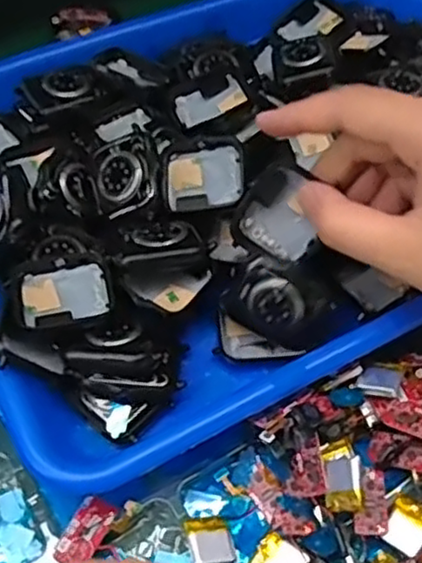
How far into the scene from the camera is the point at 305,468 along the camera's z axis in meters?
0.284

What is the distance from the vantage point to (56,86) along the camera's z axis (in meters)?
0.374

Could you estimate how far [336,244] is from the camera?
10.71 inches

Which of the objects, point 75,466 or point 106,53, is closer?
point 75,466

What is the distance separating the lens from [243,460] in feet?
0.974

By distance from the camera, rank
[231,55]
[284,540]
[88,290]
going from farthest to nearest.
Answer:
[231,55]
[88,290]
[284,540]

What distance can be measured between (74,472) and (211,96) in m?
0.209

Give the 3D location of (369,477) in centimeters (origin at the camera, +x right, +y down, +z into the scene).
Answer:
(6.7, 8.3, 28.6)

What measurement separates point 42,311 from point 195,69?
0.163m

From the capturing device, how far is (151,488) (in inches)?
11.38

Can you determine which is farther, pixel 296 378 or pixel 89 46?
pixel 89 46

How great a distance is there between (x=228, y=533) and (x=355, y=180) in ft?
0.514

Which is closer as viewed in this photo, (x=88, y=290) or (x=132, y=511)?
(x=132, y=511)

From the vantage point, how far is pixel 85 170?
34.9 centimetres

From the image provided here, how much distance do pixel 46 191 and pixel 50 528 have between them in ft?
0.502

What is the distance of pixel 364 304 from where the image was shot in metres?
0.321

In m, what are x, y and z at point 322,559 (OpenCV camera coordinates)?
(0.044, 0.109, 0.263)

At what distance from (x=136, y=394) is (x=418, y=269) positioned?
12.5 cm

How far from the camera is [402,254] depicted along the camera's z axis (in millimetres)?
258

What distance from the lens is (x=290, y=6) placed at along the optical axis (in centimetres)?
44.0

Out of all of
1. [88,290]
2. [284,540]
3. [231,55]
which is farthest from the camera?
[231,55]

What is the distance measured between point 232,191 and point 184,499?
0.474 ft

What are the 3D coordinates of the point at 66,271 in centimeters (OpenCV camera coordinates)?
(-6.4, -0.4, 31.3)
